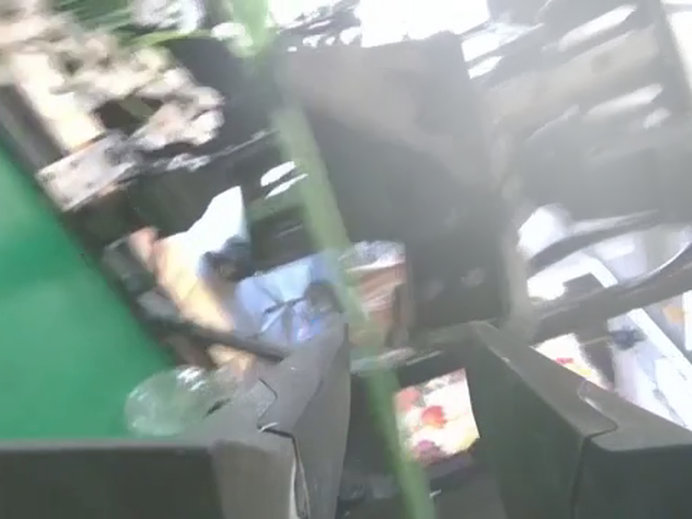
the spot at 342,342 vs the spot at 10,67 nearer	spot at 342,342
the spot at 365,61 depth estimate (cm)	14.6
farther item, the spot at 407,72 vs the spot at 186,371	spot at 186,371
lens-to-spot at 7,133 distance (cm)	50.9
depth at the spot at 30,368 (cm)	45.2
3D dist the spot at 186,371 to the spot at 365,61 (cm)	49.3
